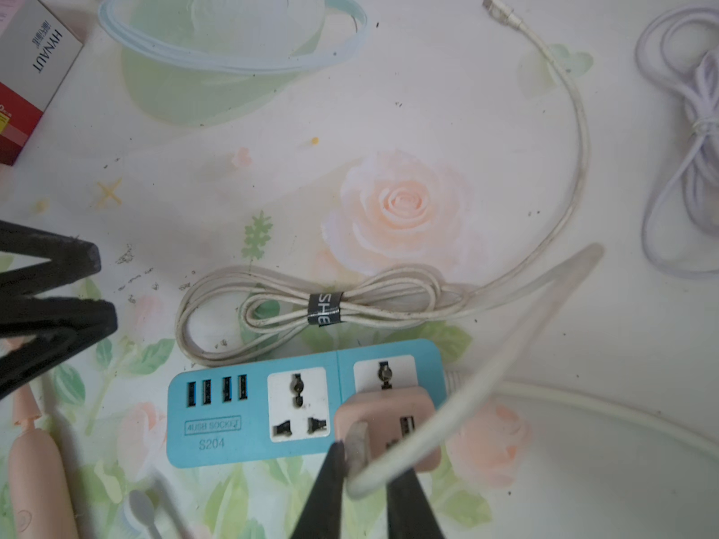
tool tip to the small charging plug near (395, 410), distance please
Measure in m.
About 0.023 m
